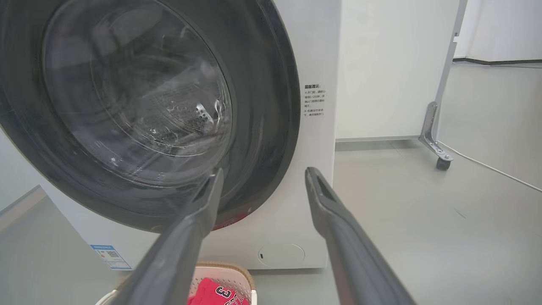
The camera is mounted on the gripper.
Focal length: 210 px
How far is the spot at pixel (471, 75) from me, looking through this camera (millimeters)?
About 2018 mm from the camera.
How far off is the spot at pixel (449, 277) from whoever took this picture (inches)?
Depth: 20.1 in.
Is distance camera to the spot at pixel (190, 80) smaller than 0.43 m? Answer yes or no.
Yes
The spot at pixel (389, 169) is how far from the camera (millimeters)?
It's 911 mm away.
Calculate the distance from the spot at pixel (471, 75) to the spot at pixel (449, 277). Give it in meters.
Around 2.495 m.
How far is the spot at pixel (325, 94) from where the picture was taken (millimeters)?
Depth: 304 mm.
